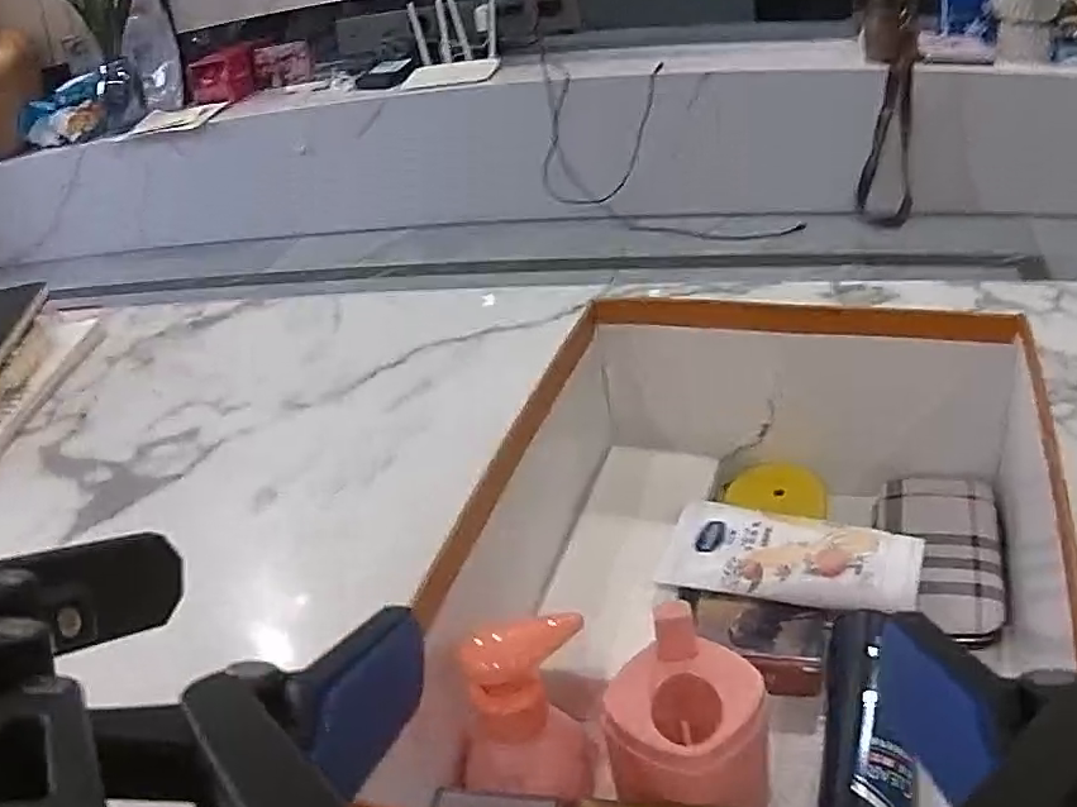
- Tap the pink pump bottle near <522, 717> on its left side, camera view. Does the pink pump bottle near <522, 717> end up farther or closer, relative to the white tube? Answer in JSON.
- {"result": "closer"}
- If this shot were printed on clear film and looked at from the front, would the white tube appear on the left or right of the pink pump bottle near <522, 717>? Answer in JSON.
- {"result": "right"}
